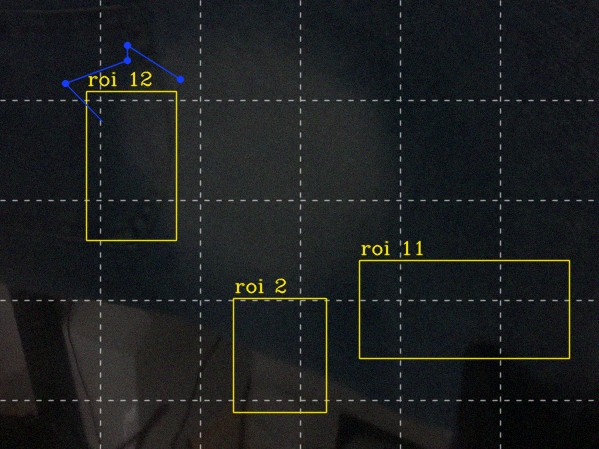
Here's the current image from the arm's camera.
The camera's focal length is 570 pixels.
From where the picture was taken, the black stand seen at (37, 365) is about 1078 mm away.
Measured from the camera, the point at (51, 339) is 1053 mm away.
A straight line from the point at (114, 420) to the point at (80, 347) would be 144 mm long.
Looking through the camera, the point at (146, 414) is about 1001 mm away.
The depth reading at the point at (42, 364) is 1071 mm.
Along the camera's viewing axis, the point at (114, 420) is 1026 mm out.
